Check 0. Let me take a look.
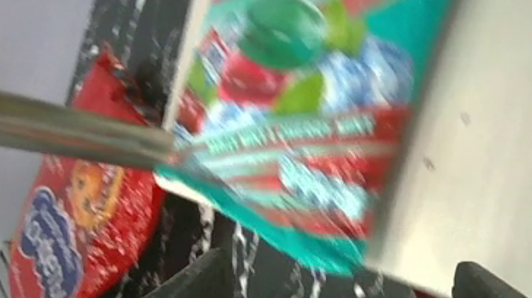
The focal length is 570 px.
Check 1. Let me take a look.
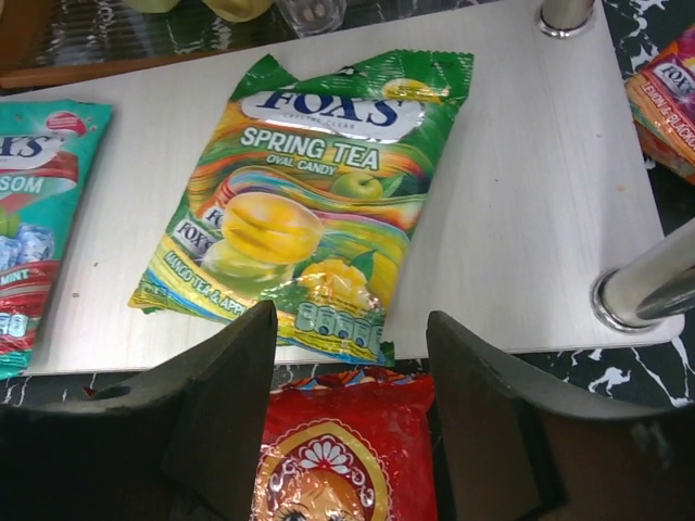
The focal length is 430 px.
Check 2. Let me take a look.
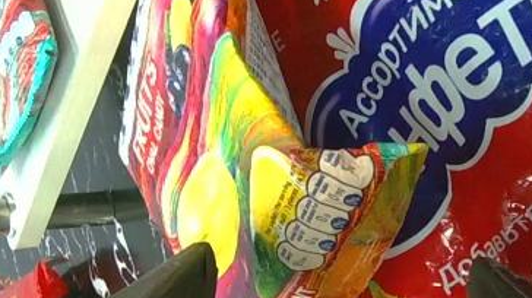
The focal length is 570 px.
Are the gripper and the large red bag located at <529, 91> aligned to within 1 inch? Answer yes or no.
No.

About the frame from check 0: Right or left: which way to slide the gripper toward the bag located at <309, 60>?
Left.

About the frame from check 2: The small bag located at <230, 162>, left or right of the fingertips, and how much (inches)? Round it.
Left: 1 inch.

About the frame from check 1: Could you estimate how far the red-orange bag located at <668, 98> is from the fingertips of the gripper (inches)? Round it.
9 inches.

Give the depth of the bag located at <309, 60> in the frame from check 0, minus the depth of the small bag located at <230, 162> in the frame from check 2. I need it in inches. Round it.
3 inches.

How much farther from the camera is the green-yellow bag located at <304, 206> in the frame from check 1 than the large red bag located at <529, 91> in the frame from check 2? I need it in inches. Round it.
2 inches.

